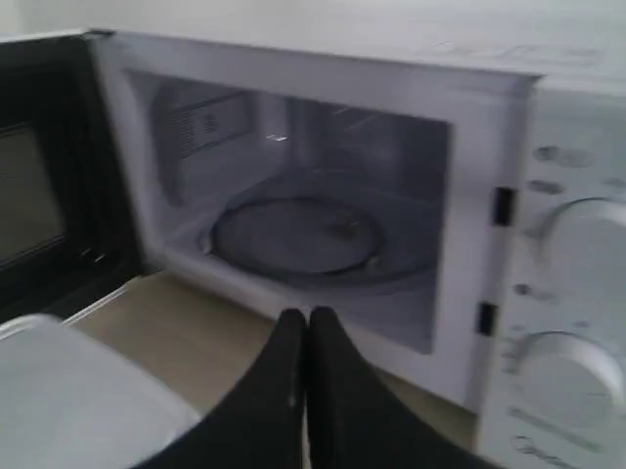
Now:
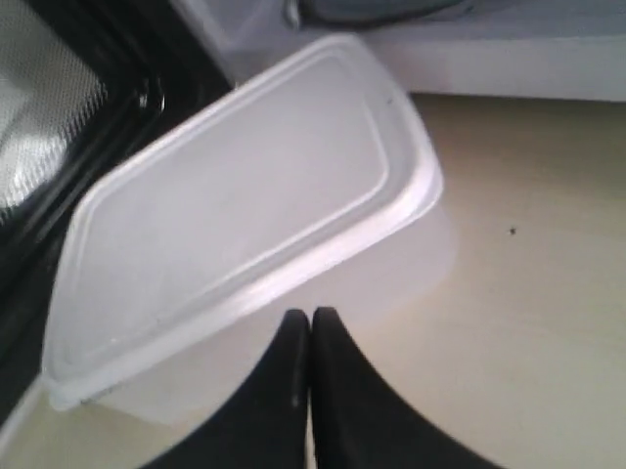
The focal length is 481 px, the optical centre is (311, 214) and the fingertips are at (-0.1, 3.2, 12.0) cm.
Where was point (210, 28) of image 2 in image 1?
[148, 226]
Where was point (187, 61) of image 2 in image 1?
[125, 240]
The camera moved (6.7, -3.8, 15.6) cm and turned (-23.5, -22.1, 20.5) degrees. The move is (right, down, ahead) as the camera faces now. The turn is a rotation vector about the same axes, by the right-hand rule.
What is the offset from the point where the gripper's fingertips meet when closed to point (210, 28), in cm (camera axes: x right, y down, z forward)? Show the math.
Same point in image 1: (148, 226)
Lens distortion: small
Without the rotation = (148, 226) rotated by (23.5, 22.1, -20.5) degrees = (313, 51)
Shift in x = 313 − 210 = 103 px
Pixels from centre = 313 − 311 = 2 px
Depth = (focal length × move right − pixels from centre × move ahead) / shift = (481 × 6.7 − 2 × 15.6) / 103 = (3222.7 − 31.2) / 103 = 3191.5 / 103 = 31.0 cm
Right of the camera = (x − centre x) × depth / focal length = (210 − 311) × 31.0 / 481 = -6.5 cm
Down from the camera = (y − centre y) × depth / focal length = (28 − 214) × 31.0 / 481 = -12.0 cm
From the fingertips = (right, down, depth) − fingertips = (-6.5, -12.0, 31.0) − (-0.1, 3.2, 12.0) = (-6.4, -15.2, 19.0) cm
If I closed now, would that point be between the fingertips? no
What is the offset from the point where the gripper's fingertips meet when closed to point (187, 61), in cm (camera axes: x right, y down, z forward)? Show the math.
Same point in image 1: (125, 240)
Lens distortion: small
Without the rotation = (125, 240) rotated by (23.5, 22.1, -20.5) degrees = (299, 73)
Shift in x = 299 − 187 = 112 px
Pixels from centre = 299 − 311 = -12 px
Depth = (focal length × move right − pixels from centre × move ahead) / shift = (481 × 6.7 − (-12) × 15.6) / 112 = (3222.7 − (-187.2)) / 112 = 3409.9 / 112 = 30.4 cm
Right of the camera = (x − centre x) × depth / focal length = (187 − 311) × 30.4 / 481 = -7.8 cm
Down from the camera = (y − centre y) × depth / focal length = (61 − 214) × 30.4 / 481 = -9.7 cm
From the fingertips = (right, down, depth) − fingertips = (-7.8, -9.7, 30.4) − (-0.1, 3.2, 12.0) = (-7.7, -12.9, 18.4) cm
If I closed now, would that point be between the fingertips? no
